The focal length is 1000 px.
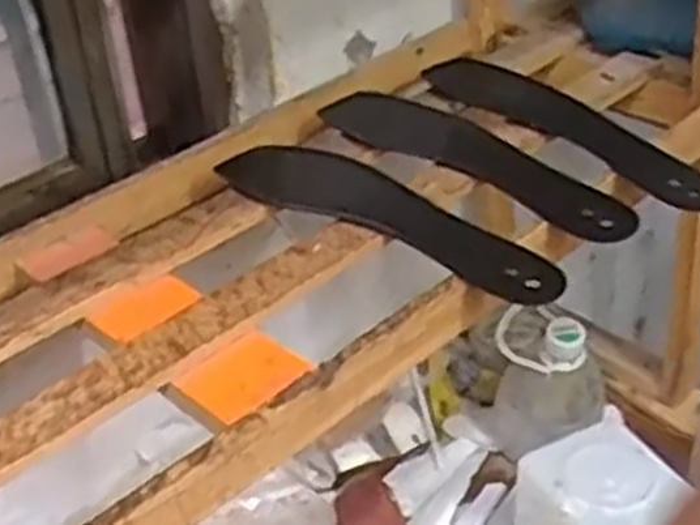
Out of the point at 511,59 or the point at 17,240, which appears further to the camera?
the point at 511,59

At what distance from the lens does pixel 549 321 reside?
0.838 meters

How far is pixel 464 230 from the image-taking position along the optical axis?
2.082 ft

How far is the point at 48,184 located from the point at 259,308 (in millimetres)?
315

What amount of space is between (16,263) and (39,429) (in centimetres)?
18.5

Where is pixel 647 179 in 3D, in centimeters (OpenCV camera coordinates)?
(20.2, -5.6, 67.8)

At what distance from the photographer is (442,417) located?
0.966m

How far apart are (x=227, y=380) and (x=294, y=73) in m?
0.357

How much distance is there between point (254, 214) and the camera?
676mm

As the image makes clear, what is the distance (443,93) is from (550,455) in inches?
11.78

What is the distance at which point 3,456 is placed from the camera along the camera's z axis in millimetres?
507

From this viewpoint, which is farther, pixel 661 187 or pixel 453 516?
pixel 453 516

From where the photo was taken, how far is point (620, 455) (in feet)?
2.556

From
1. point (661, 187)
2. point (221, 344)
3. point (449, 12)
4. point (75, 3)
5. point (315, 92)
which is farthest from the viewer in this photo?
point (449, 12)

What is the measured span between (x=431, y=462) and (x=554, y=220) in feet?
1.166

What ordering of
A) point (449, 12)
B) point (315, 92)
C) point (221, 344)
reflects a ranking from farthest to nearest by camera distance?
point (449, 12), point (315, 92), point (221, 344)

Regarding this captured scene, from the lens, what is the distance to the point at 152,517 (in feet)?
1.591

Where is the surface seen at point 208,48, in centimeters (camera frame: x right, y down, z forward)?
(-12.1, -18.2, 85.2)

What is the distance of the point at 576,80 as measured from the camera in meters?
0.841

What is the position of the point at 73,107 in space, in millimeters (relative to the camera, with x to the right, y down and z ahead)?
(-224, -125, 812)

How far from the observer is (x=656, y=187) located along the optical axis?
0.666 meters

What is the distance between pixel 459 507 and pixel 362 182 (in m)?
0.328

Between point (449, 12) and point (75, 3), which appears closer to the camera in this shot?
point (75, 3)
